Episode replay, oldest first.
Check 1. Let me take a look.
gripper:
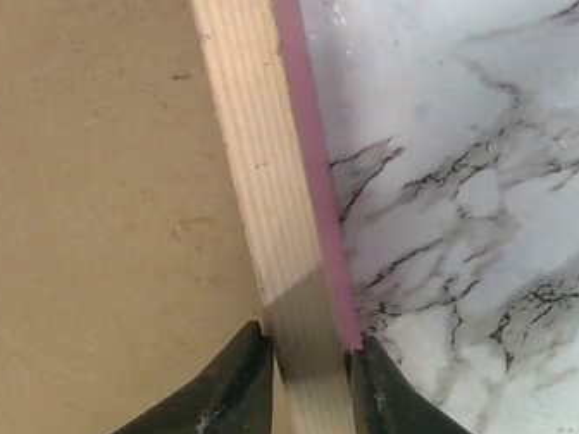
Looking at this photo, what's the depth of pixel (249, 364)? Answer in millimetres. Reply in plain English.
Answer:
In camera coordinates, pixel (249, 364) has a depth of 124 millimeters.
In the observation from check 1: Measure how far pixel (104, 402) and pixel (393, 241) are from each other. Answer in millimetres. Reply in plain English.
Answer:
The distance of pixel (104, 402) from pixel (393, 241) is about 87 millimeters.
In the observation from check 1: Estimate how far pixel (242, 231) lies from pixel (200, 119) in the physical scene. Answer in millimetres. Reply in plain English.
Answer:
The straight-line distance between pixel (200, 119) and pixel (242, 231) is 26 millimeters.
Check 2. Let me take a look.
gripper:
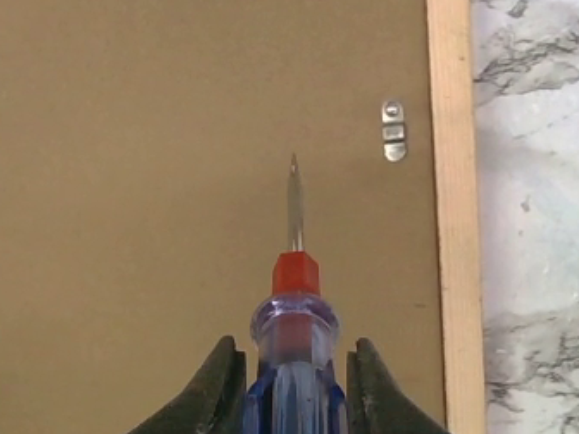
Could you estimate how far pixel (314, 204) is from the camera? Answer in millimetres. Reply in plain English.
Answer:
Pixel (314, 204) has a depth from the camera of 276 millimeters.
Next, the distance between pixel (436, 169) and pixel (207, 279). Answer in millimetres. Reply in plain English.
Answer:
The distance of pixel (436, 169) from pixel (207, 279) is about 107 millimeters.
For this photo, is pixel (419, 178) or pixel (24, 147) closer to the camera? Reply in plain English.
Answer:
Of pixel (419, 178) and pixel (24, 147), the one in front from the camera's view is pixel (419, 178).
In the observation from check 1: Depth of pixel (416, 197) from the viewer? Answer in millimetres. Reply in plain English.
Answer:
Pixel (416, 197) has a depth from the camera of 147 millimeters.
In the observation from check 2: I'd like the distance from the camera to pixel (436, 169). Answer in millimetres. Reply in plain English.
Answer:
From the lens, pixel (436, 169) is about 259 millimeters away.
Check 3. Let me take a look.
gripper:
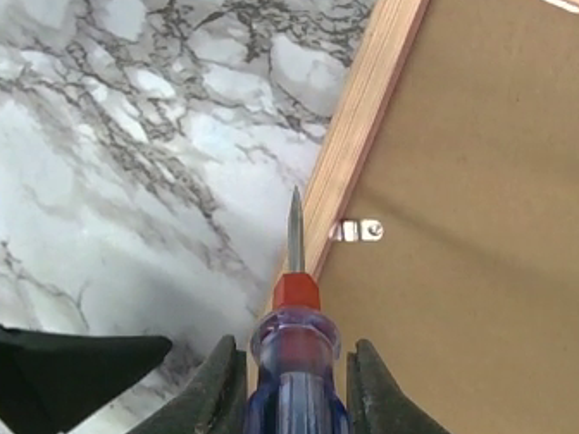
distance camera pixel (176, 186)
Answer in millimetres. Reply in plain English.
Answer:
From the viewpoint of this photo, pixel (176, 186) is 311 millimeters away.
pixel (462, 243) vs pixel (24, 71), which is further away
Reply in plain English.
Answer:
Given pixel (462, 243) and pixel (24, 71), the farther one from the lens is pixel (24, 71).
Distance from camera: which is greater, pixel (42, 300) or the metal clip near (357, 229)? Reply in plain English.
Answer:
Between pixel (42, 300) and the metal clip near (357, 229), the more distant from the lens is pixel (42, 300).
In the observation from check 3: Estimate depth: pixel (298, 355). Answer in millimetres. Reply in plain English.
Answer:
From the lens, pixel (298, 355) is about 126 millimeters away.
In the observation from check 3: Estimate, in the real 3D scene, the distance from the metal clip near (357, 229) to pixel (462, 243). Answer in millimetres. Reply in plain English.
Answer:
The vector from the metal clip near (357, 229) to pixel (462, 243) has a length of 42 millimeters.
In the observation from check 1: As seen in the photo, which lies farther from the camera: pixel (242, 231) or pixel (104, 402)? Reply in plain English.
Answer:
Of pixel (242, 231) and pixel (104, 402), the one with the larger depth is pixel (104, 402).
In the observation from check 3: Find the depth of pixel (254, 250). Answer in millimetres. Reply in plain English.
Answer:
The depth of pixel (254, 250) is 301 millimeters.
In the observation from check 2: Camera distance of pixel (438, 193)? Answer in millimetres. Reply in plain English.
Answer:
The distance between the lens and pixel (438, 193) is 259 millimeters.
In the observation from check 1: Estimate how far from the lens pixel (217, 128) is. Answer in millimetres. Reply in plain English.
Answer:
Pixel (217, 128) has a depth from the camera of 145 millimeters.
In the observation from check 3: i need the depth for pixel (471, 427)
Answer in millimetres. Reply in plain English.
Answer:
The camera's distance to pixel (471, 427) comes out to 265 millimeters.
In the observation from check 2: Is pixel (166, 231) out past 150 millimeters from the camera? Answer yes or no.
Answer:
yes
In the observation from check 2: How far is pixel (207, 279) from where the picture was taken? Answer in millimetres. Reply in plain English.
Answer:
Pixel (207, 279) sits 292 millimeters from the camera.
